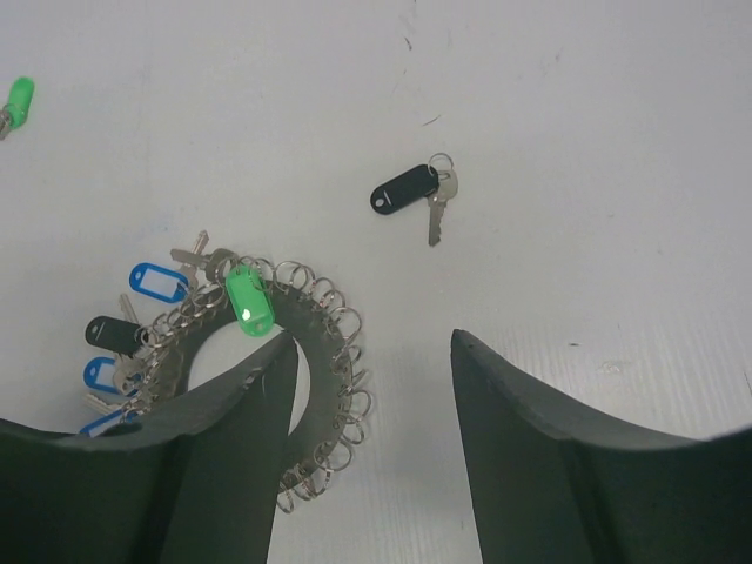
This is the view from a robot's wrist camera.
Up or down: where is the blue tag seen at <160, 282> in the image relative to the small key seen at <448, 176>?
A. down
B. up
A. down

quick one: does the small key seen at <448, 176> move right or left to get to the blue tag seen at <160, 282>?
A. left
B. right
A. left

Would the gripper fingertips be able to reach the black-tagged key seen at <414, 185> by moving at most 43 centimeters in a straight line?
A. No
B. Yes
B. Yes

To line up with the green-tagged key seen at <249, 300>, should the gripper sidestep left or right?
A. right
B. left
B. left

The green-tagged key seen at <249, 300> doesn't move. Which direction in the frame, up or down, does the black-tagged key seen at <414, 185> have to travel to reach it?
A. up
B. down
B. down

